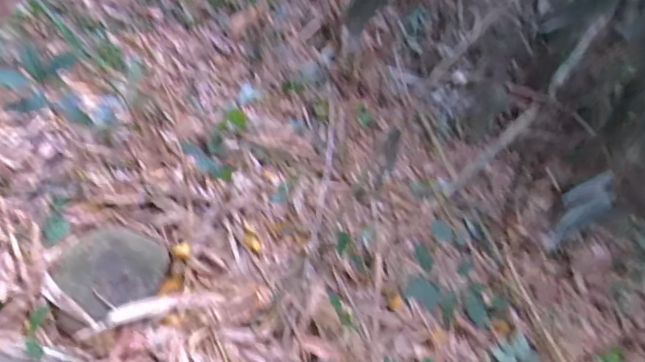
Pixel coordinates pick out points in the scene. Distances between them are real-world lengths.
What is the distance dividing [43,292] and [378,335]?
0.950 meters

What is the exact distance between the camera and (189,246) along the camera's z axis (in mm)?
1343

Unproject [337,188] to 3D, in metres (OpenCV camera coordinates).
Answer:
(0.082, 0.038, 2.533)

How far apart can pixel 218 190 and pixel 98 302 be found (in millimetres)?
570

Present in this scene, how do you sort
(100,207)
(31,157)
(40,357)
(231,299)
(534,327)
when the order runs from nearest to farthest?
(40,357), (231,299), (100,207), (31,157), (534,327)

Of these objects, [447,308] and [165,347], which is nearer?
[165,347]

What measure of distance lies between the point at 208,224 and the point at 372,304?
615 mm

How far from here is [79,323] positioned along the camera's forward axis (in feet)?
3.800

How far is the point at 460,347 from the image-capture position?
182.7cm

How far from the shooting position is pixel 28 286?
4.031 ft

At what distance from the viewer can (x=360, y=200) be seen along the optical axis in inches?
96.94

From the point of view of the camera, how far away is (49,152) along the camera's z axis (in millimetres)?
1678

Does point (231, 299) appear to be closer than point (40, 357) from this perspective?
No

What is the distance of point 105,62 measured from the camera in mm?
2516

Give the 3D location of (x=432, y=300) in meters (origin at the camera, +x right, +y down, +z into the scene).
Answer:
(0.418, 0.454, 1.816)

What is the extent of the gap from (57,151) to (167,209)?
2.004 ft

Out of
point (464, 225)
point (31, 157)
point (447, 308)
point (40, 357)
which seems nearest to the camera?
point (40, 357)

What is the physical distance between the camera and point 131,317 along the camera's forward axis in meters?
1.215

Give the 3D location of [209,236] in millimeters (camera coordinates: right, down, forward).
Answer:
(-331, 161, 1396)

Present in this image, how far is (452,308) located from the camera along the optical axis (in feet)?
6.006

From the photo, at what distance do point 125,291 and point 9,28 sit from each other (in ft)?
5.728

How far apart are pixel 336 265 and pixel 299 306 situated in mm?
381

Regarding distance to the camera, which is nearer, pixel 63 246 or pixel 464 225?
pixel 63 246
